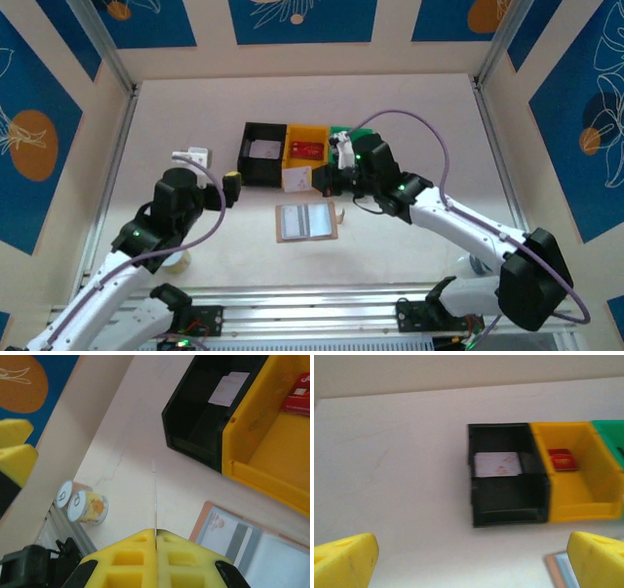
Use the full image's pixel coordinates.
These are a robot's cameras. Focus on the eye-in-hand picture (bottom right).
Camera-to-point at (x=479, y=364) range?
=> 53.1 cm
Is the point at (x=611, y=462) further away from the camera than the white card at (x=497, y=464)? Answer yes or no.
=> No
Order the red card at (x=562, y=459) and the point at (x=477, y=388) by distance to the camera: which is closest?
=> The red card at (x=562, y=459)
Taking the point at (x=473, y=547) as the reference, how far behind it is the point at (x=510, y=393) in depth?
=> 25.1 cm
how far apart the red card at (x=562, y=459) and the white card at (x=497, y=464)
=> 13.5 cm
How distant is the point at (x=477, y=388) from the point at (x=611, y=462)?
=> 40.4 cm
From the camera, how far is the point at (x=577, y=367)?
=> 58.1 cm
Quick check: how far is the point at (x=479, y=364) from the point at (x=510, y=393)?
=> 11.9 cm
